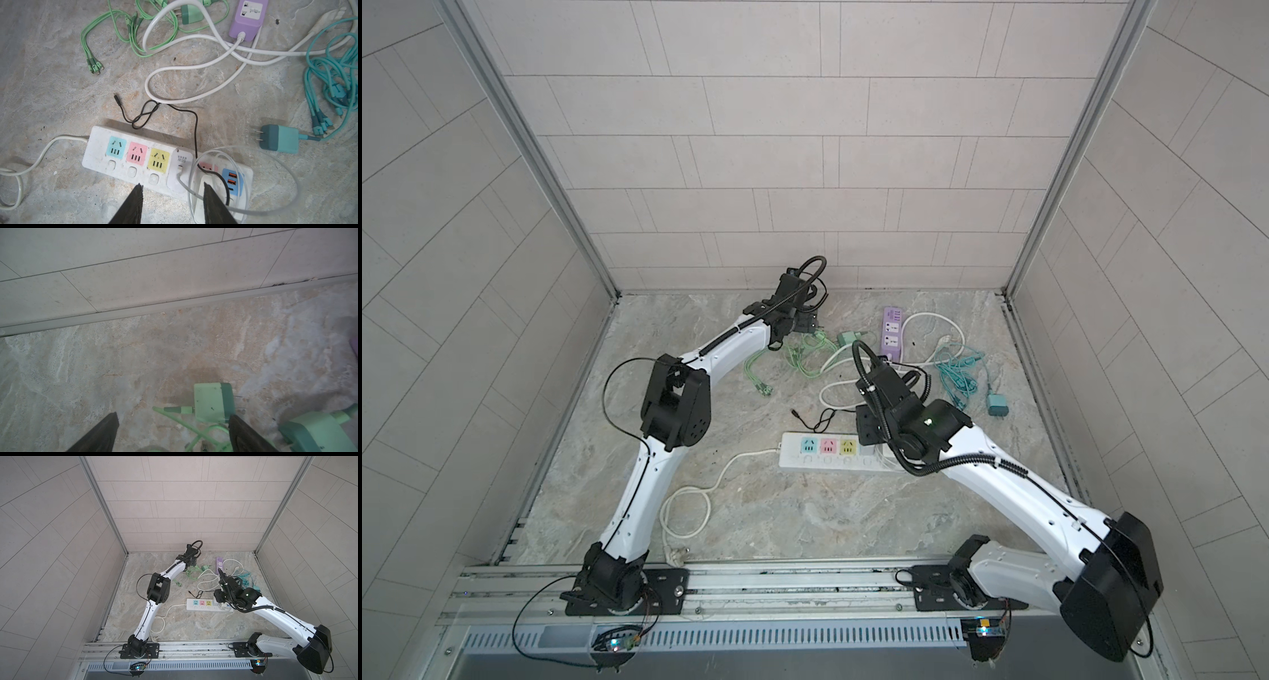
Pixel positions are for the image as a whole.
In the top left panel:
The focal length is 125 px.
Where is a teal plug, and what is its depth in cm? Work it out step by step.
Position in the image: (278, 138)
Edges: (287, 152), (291, 127)
Apparent span = √((291 - 287)² + (152 - 127)²) = 25 px
Real span ≈ 4.0 cm
Distance from the camera = focal length · real span / apparent span = 125 · 4.0 / 25 = 20.0 cm
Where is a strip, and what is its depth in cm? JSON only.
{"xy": [101, 155], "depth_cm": 23.8}
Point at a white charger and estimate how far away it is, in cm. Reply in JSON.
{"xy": [181, 168], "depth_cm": 16.6}
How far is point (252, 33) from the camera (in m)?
0.237
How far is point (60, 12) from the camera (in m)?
0.339
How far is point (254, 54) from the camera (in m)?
0.260
